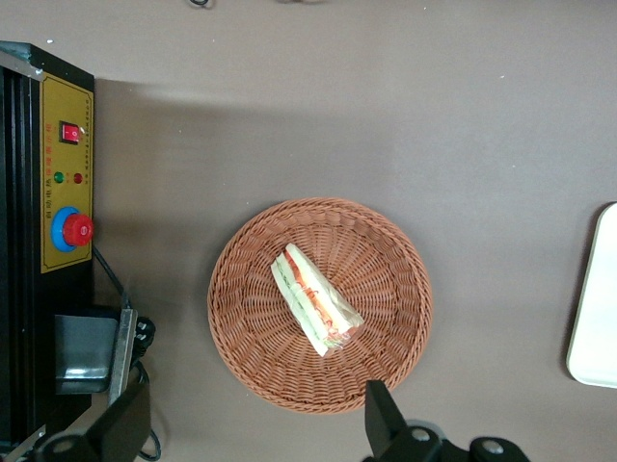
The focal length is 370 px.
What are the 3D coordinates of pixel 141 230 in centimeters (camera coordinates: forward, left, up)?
(54.3, 24.7, 0.8)

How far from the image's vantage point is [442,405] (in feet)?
1.815

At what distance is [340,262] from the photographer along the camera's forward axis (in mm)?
518

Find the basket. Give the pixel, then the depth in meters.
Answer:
(251, 289), 0.530 meters

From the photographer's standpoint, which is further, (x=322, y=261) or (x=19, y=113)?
(x=322, y=261)

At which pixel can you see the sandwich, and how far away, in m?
[315,313], 0.437 m

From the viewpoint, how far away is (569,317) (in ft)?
1.742

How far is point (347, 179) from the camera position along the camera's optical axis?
52.3 cm

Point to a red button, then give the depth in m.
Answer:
[66, 232], 0.467 m

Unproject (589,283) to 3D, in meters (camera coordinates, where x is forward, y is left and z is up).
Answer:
(0.520, -0.390, -0.067)

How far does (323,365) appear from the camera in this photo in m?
0.541

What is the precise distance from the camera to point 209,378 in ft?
1.846

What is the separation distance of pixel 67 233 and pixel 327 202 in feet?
1.085

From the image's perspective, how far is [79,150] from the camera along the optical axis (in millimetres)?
492

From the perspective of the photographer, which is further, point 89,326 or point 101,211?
point 101,211

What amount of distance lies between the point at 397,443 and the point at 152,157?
525 mm

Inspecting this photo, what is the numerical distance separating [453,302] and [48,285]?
535 millimetres

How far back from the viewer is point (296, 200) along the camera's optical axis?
47.3 centimetres

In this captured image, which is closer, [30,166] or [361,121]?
[30,166]

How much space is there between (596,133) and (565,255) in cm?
17.0
